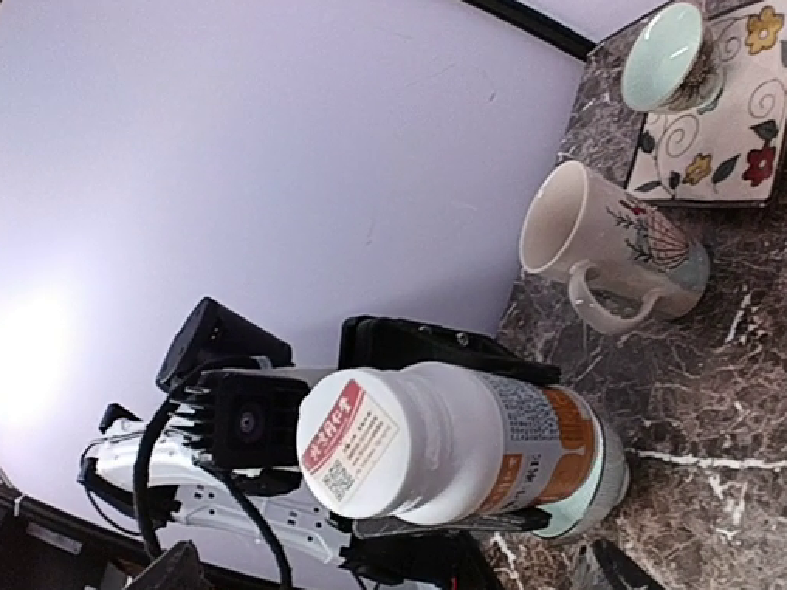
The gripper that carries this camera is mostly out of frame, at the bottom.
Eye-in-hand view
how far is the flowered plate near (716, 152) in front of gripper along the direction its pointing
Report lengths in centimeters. 34.5 centimeters
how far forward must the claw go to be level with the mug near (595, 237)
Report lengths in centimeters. 26.7 centimeters
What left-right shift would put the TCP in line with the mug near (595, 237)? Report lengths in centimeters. Right: 13.9 centimeters
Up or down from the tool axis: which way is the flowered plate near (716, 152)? Up
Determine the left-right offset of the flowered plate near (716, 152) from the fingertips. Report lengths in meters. Right: 0.280 meters
